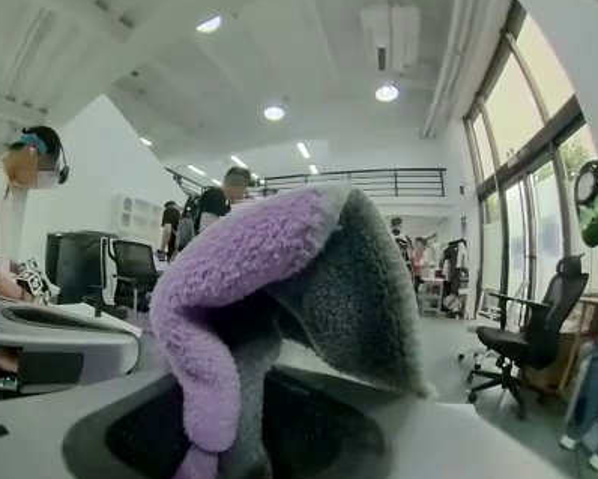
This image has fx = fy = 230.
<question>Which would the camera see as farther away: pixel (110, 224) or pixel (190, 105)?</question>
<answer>Pixel (190, 105).</answer>
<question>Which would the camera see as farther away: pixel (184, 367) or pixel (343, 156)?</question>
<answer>Pixel (343, 156).</answer>
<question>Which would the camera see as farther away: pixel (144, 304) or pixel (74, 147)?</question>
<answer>Pixel (74, 147).</answer>
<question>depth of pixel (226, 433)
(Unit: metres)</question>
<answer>0.06 meters.</answer>
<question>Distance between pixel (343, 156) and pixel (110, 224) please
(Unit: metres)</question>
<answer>5.53 meters.</answer>
